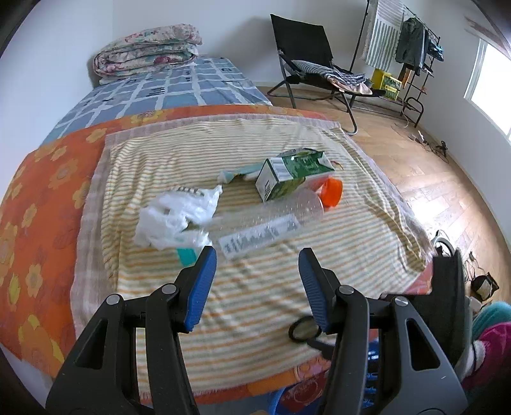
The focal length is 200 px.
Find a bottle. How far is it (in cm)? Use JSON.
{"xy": [236, 234], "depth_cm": 25.7}
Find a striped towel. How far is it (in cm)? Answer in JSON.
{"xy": [240, 343], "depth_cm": 17.2}
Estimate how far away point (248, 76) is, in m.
1.573
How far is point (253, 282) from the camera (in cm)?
21.8
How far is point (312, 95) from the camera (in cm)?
168.1
